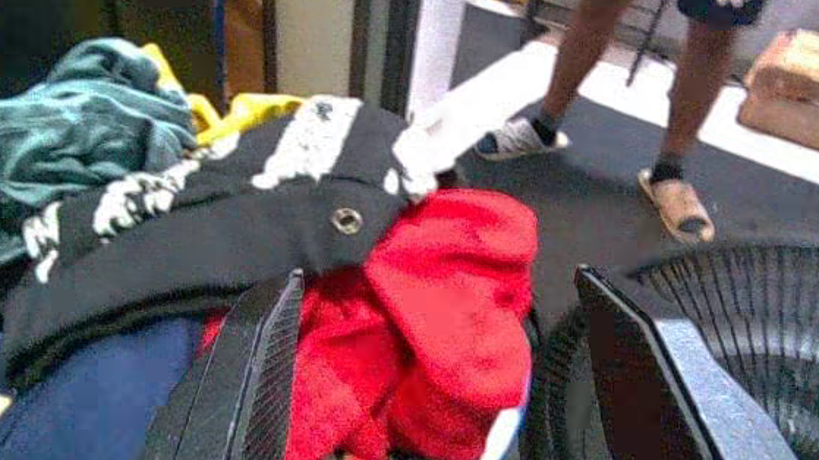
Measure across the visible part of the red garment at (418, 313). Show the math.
Real span: about 14.2 cm
Endpoints: (402, 449), (433, 195)
Span in pixels = sqrt((433 - 402)^2 + (449 - 195)^2) = 256 px
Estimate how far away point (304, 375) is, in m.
0.272
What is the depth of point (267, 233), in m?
0.280
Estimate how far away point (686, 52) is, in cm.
117.7
